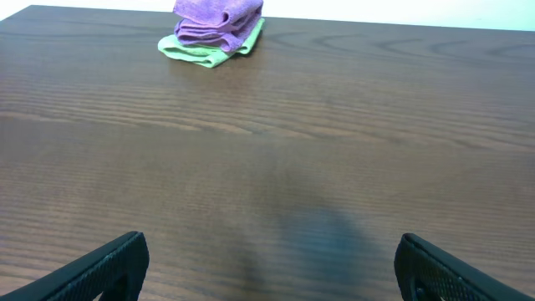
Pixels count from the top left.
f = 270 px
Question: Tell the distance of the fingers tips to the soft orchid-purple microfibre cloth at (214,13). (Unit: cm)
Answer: 38.8

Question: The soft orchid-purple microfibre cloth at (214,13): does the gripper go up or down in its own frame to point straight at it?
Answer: up

